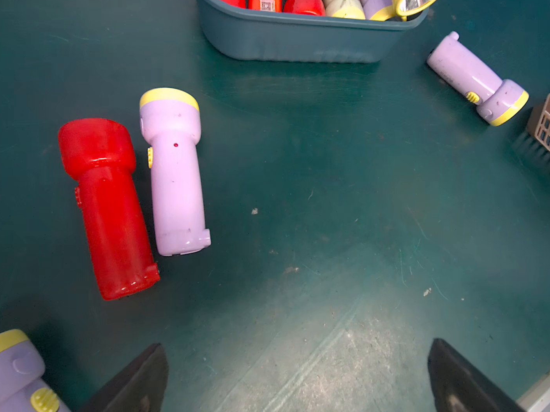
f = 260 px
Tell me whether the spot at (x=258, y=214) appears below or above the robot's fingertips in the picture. Above.
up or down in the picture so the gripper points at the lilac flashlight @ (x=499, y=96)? Up.
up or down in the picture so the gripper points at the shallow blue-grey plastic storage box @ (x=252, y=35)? Up.
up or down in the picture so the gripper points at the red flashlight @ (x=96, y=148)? Up.
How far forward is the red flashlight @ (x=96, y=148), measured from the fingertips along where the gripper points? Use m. 0.109m.
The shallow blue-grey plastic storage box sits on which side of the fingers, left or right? Left.
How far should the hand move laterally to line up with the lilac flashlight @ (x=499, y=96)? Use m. 0.237m right.
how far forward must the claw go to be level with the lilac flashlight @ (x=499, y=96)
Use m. 0.256m.
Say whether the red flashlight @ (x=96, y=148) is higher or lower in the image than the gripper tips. Higher.
